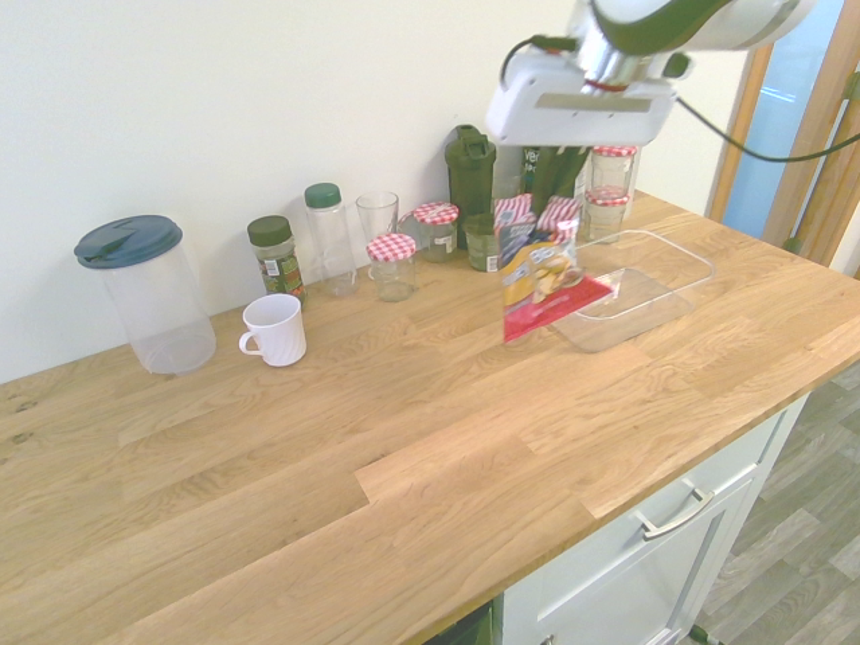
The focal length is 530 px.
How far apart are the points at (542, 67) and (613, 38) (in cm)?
11.6
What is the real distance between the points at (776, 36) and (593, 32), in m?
0.138
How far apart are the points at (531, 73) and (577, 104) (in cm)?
6.9
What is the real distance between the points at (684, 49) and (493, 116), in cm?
18.1
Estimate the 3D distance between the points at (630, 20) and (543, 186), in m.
0.250
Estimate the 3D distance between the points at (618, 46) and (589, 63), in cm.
11.4
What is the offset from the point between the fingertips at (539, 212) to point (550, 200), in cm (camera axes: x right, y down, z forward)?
0.7, -0.9, -2.5
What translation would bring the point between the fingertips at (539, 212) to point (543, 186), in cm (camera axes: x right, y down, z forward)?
-0.4, -2.1, -4.1
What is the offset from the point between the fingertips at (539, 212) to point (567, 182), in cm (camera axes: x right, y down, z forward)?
2.4, -2.7, -3.7
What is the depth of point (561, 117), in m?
0.515
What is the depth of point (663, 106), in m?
0.547
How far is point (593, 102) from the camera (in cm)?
51.9
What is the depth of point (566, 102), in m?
0.508
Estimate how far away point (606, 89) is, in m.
0.494
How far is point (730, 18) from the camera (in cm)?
34.6
